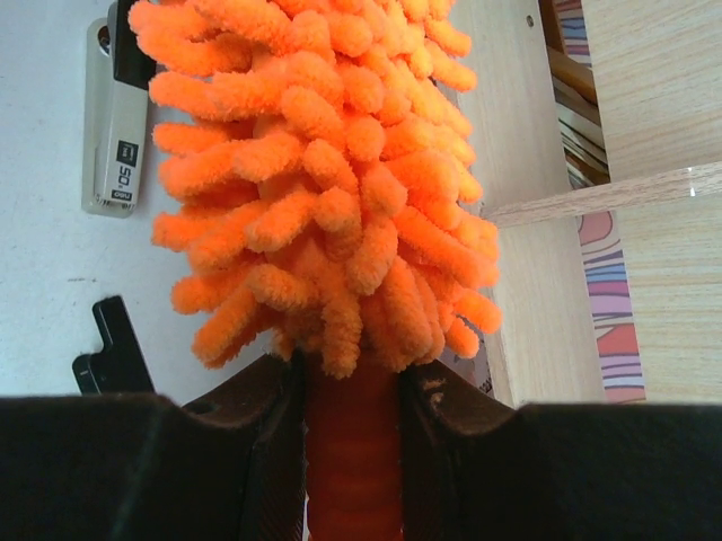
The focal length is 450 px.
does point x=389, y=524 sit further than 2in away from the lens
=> yes
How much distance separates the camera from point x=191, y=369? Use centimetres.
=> I'd say 36.4cm.
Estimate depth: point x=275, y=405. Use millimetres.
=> The depth is 79mm.
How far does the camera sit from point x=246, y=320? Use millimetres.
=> That's 90mm.
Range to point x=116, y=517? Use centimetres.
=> Its depth is about 3.1cm.
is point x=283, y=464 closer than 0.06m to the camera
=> no
